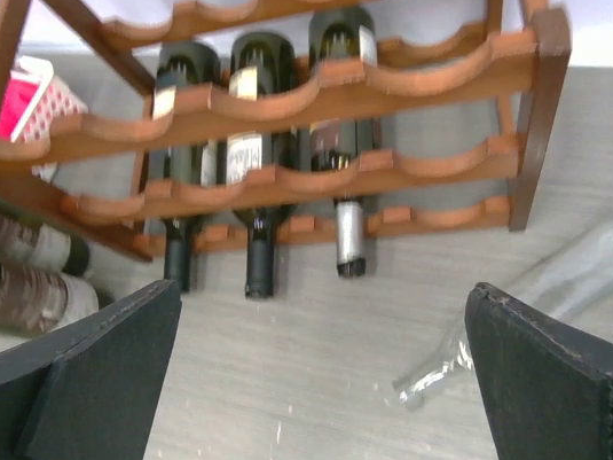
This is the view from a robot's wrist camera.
How far is pixel (x=476, y=108) from where the picture was taken?
[1] 535 millimetres
[2] 946 millimetres
[3] 302 millimetres
[4] 171 millimetres
1
Pixel (x=12, y=197) — depth?
[1] 420 millimetres
[2] 213 millimetres
[3] 828 millimetres
1
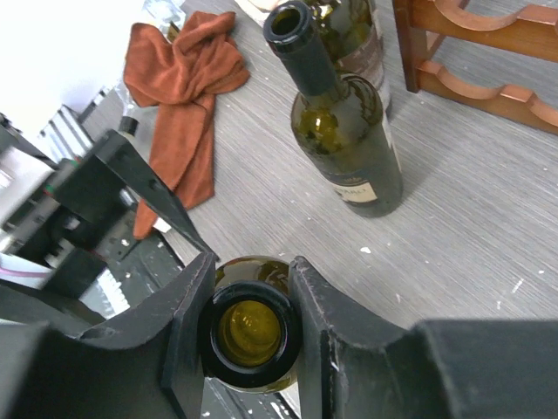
How far is pixel (x=88, y=41) from where the picture was taken?
[1] 445 millimetres
[2] 1214 millimetres
[3] 269 millimetres
[4] 735 millimetres
4
Pixel (x=222, y=342) — depth?
[1] 53 millimetres
[2] 25 millimetres
[3] 110 millimetres
3
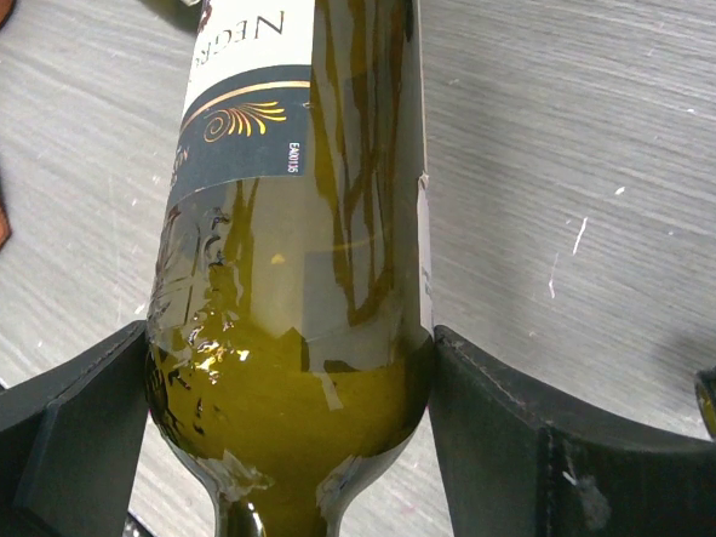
How far is pixel (x=188, y=164) from where the picture was taken?
[1] 125 millimetres
[2] 58 millimetres
1
Pixel (x=284, y=104) — depth?
[1] 206 millimetres
[2] 120 millimetres
2
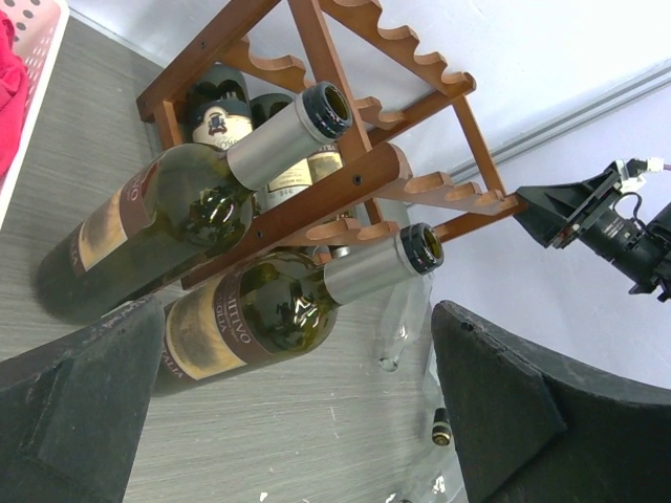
How far is pixel (x=381, y=352) from where the picture was taken?
[1] 727 millimetres
[2] 493 millimetres
[3] 335 millimetres
[4] 227 millimetres
1
Pixel (x=188, y=105) — depth?
[1] 2289 millimetres
[2] 4834 millimetres
[3] 513 millimetres
[4] 1084 millimetres
3
